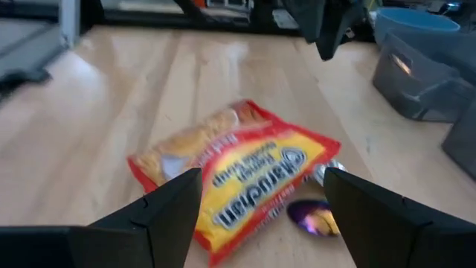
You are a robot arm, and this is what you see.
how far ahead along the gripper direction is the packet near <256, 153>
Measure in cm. 8.7 cm.
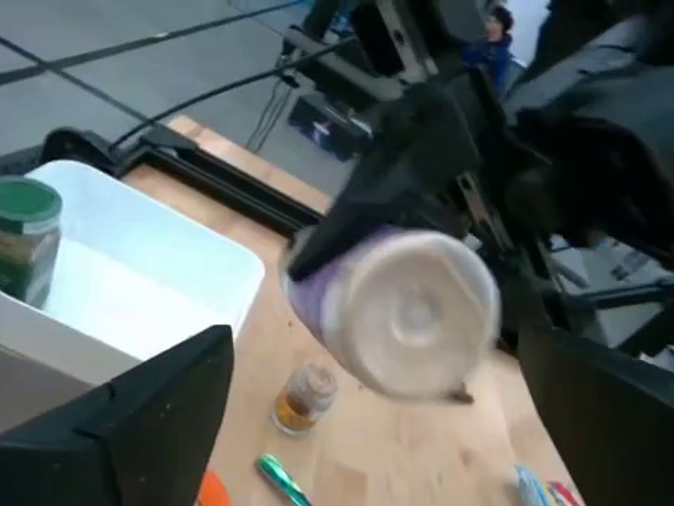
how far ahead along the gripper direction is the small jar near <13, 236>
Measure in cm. 16.5 cm.
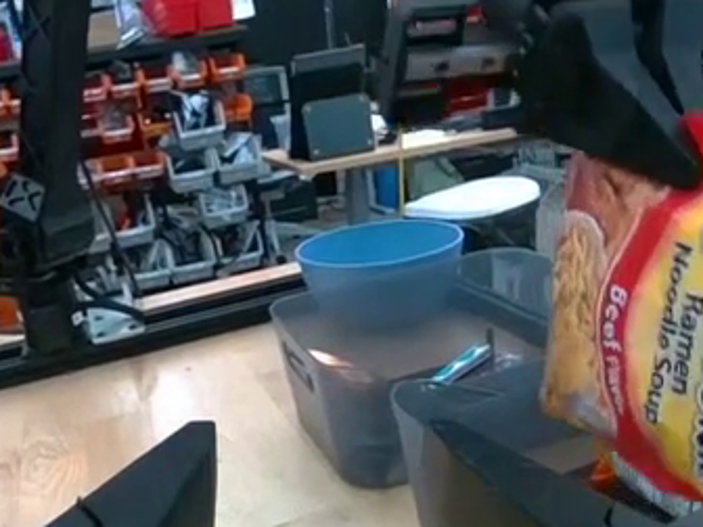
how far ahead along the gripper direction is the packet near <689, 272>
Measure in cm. 13.2 cm.
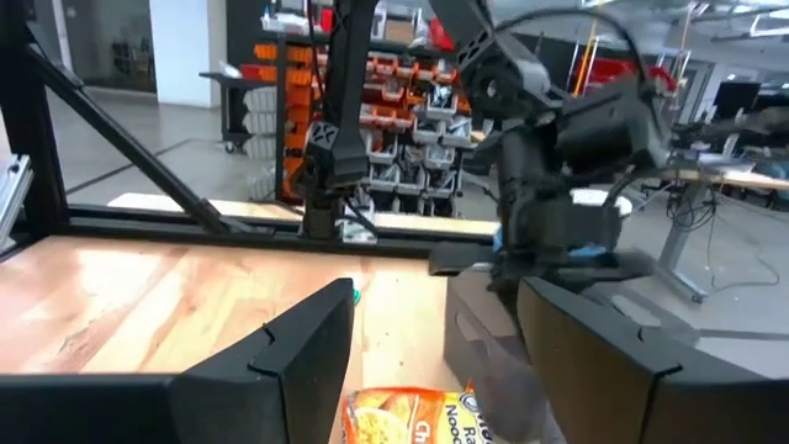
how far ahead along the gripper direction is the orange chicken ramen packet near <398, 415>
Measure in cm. 11.4 cm.
